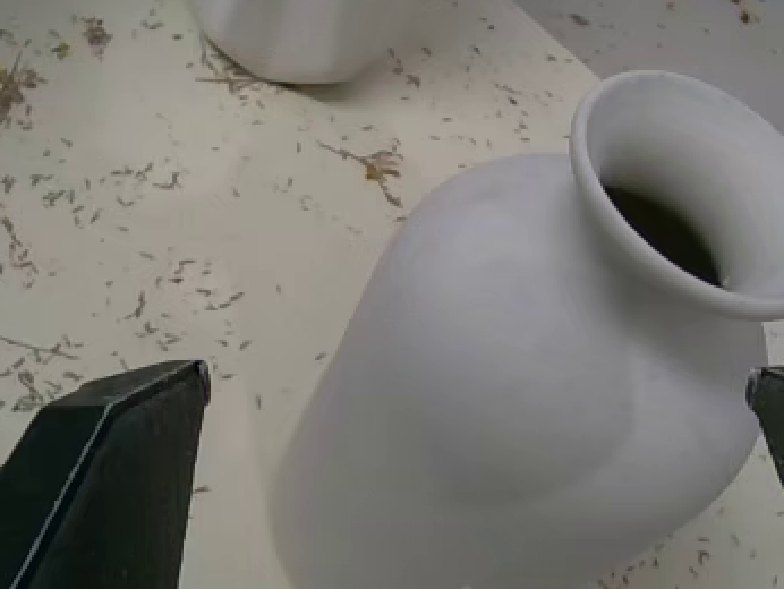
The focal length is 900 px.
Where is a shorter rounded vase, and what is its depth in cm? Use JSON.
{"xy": [490, 413], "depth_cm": 13.7}
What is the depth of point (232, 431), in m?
0.229
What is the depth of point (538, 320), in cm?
13.3
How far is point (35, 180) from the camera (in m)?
0.250
